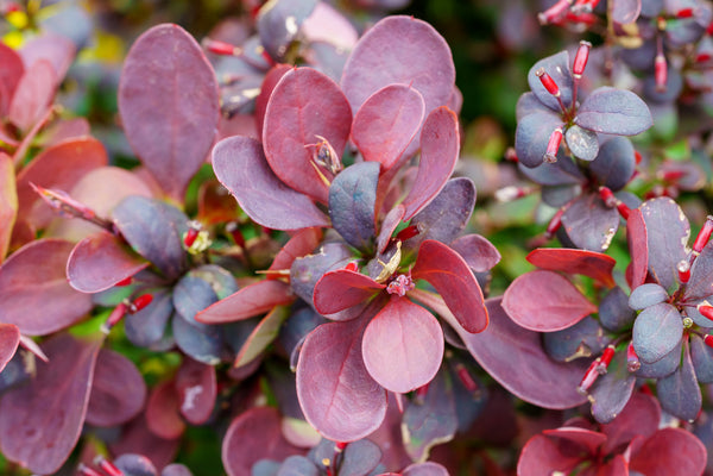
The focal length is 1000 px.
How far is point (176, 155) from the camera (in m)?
0.184
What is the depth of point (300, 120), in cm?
16.3
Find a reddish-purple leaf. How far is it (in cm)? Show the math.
Pixel: (169, 105)
Edges: (164, 24), (178, 200)
Apparent span = √((178 − 164)² + (200 − 24)²) = 177 px
True span ≈ 3.2 cm
Distance from the camera = focal length × true span ÷ apparent span = 1000 × 3.2 ÷ 177 = 18.1 cm
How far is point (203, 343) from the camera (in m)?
0.173
